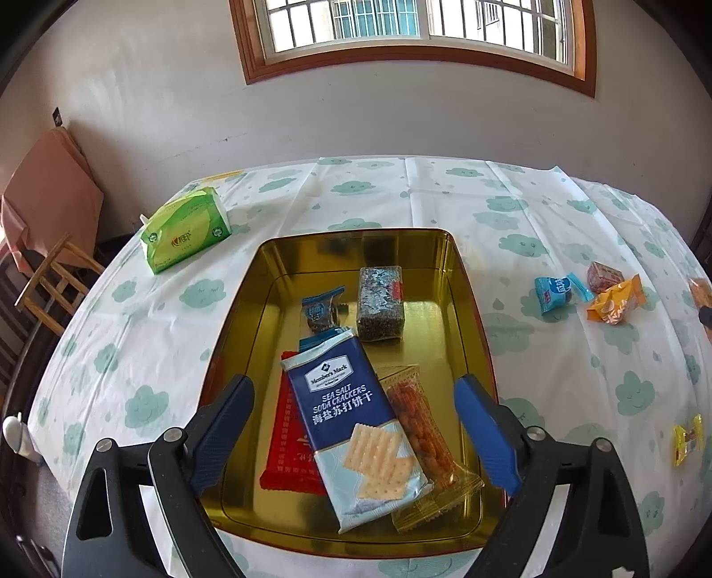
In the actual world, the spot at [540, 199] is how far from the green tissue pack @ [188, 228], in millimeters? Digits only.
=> 534
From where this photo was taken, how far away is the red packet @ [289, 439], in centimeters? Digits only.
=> 16.0
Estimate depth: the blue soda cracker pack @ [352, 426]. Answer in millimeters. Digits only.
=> 145
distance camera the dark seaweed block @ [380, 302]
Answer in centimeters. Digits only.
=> 21.0
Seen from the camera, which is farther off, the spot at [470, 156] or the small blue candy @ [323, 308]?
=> spot at [470, 156]
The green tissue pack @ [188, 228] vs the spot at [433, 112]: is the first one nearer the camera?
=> yes
